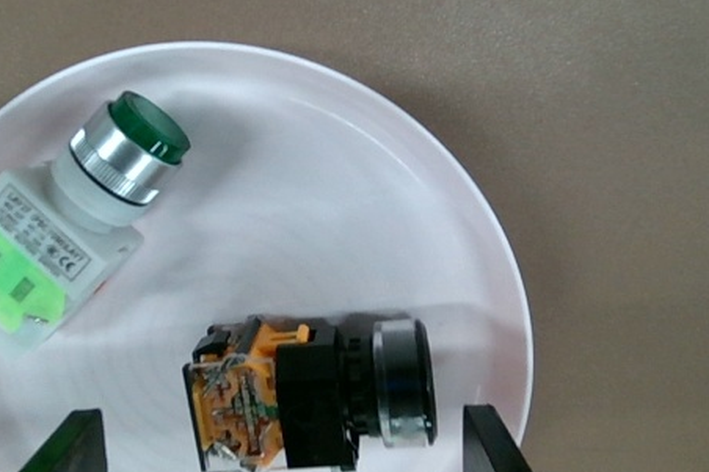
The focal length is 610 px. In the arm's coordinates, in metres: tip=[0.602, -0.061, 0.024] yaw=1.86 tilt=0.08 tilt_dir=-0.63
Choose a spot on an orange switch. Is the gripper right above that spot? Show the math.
Orange switch: at (306, 392)
Spot straight below the gripper: (283, 417)
Gap right in the picture ≈ 0.006 m
Gap up in the picture ≈ 0.007 m
Picture right, in the arm's axes = (cos(yaw), sin(yaw)) = (cos(1.86), sin(1.86)) = (-0.285, 0.958)
Picture up, in the arm's axes = (-sin(yaw), cos(yaw)) = (-0.958, -0.285)
Move = gap right × picture right + gap up × picture up = 0.006 × (-0.285, 0.958) + 0.007 × (-0.958, -0.285) = (-0.008, 0.004) m
Target = tip + move = (0.602, -0.061) + (-0.008, 0.004) = (0.594, -0.057) m
Distance to move = √((-0.008)² + 0.004²) = 0.009 m
Lined up (within 0.02 m)? 0.009 < 0.02, so yes
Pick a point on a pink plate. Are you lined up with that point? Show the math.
Pink plate: at (477, 225)
Spot straight below the gripper: (283, 417)
Gap right in the picture ≈ 0.054 m
Gap up in the picture ≈ 0.050 m
Picture right, in the arm's axes = (cos(yaw), sin(yaw)) = (cos(1.86), sin(1.86)) = (-0.285, 0.958)
Picture up, in the arm's axes = (-sin(yaw), cos(yaw)) = (-0.958, -0.285)
Move = gap right × picture right + gap up × picture up = 0.054 × (-0.285, 0.958) + 0.050 × (-0.958, -0.285) = (-0.063, 0.037) m
Target = tip + move = (0.602, -0.061) + (-0.063, 0.037) = (0.539, -0.024) m
Distance to move = √((-0.063)² + 0.037²) = 0.073 m
Lined up (within 0.02 m)? 0.073 ≥ 0.02, so no
